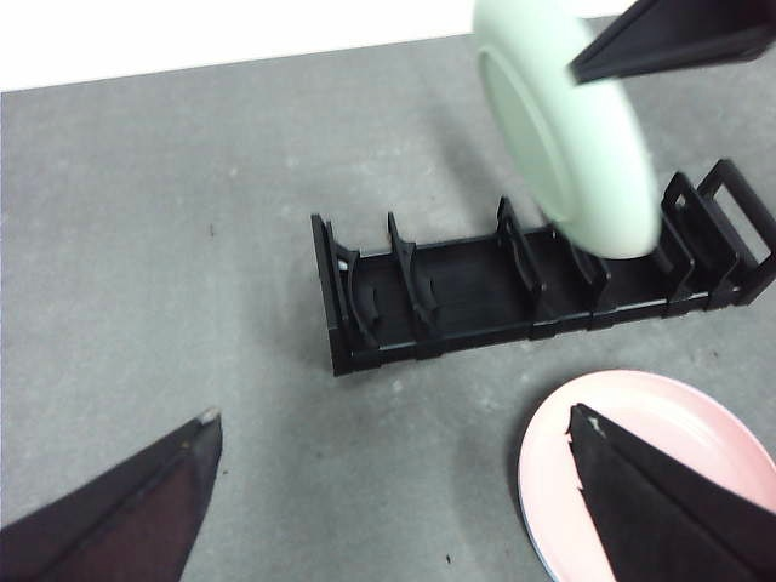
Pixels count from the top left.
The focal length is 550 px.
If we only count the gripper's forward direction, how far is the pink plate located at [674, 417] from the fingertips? 28.6 centimeters
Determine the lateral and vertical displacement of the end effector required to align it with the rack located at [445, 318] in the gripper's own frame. right by 4.3 centimeters / down by 12.8 centimeters
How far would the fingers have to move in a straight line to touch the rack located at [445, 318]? 38.3 centimeters
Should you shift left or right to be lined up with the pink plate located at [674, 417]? right
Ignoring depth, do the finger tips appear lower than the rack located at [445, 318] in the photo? yes
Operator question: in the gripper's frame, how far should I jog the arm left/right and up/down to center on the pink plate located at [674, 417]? right by 22.8 centimeters / down by 18.6 centimeters
